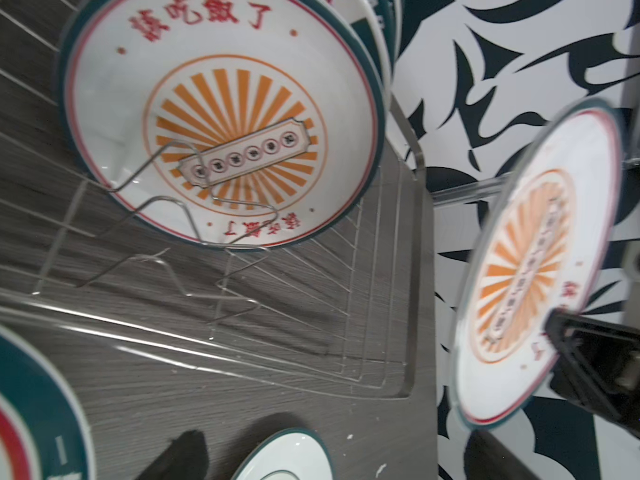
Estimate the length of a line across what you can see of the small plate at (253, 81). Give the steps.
Real size: about 17.4 cm
Opposite edges: (65, 123), (383, 123)
Apparent size = 383 - 65 = 318 px
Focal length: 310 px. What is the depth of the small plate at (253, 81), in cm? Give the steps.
Depth = focal length * real size / apparent size = 310 * 17.4 / 318 = 17.0 cm
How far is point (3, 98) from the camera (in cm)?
18.1
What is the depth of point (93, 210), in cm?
21.3
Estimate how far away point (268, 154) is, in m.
0.211
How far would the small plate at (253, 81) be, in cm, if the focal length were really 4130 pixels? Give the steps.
Depth = focal length * real size / apparent size = 4130 * 17.4 / 318 = 226.0 cm
